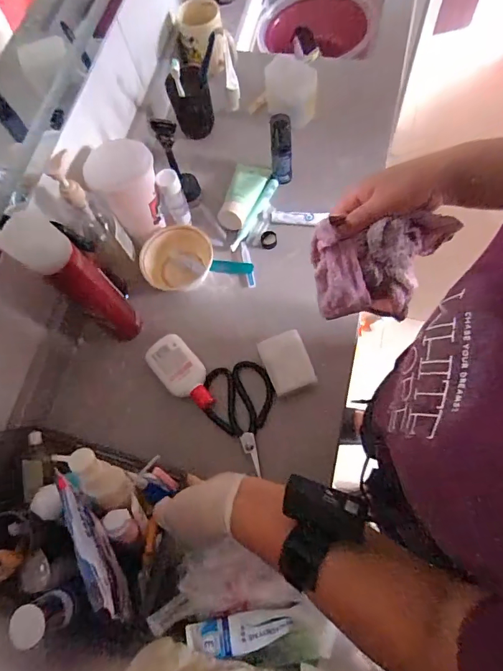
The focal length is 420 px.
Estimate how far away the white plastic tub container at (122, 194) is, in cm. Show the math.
Edge pixels: (94, 148), (164, 226)
Real size ~ 15.7 cm
Size in the image = sqrt((164 - 94)**2 + (226 - 148)**2) = 105 px
Depth = focal length * real size / size in the image = 420 * 15.7 / 105 = 62.8 cm
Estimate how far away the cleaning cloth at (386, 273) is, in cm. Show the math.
Edge pixels: (316, 227), (462, 227)
Real size ~ 16.7 cm
Size in the image = 462 - 316 = 146 px
Depth = focal length * real size / size in the image = 420 * 16.7 / 146 = 48.0 cm
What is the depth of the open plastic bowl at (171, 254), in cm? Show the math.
Edge pixels: (138, 258), (213, 258)
Real size ~ 12.1 cm
Size in the image = 213 - 138 = 75 px
Depth = focal length * real size / size in the image = 420 * 12.1 / 75 = 67.8 cm
